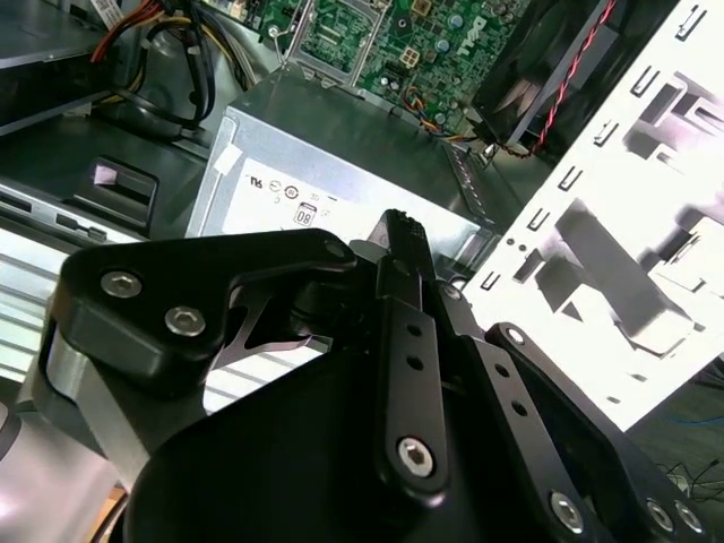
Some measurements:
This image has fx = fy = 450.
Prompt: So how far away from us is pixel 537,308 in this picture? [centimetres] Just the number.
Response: 44.3

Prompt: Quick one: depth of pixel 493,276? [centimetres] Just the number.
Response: 21.9

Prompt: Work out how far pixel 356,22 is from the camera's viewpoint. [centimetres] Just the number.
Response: 30.0

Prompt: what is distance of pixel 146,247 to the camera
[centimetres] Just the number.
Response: 8.7

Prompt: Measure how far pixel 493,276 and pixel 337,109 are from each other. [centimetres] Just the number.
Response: 14.2

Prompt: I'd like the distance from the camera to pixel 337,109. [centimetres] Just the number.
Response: 27.7

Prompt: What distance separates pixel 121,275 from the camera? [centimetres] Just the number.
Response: 7.8

